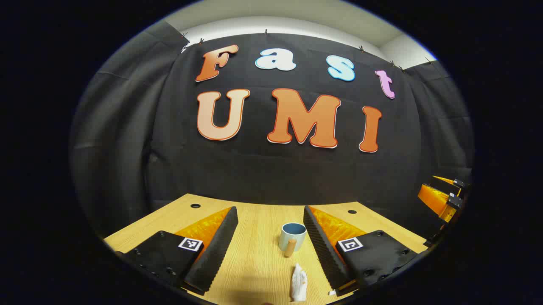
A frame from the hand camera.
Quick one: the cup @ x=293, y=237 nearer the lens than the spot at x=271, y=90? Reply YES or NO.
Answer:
YES
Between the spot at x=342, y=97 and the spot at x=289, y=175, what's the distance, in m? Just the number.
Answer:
0.542
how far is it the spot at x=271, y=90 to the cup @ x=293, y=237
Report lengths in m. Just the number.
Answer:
0.656
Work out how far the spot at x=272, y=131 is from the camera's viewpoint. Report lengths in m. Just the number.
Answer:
0.569
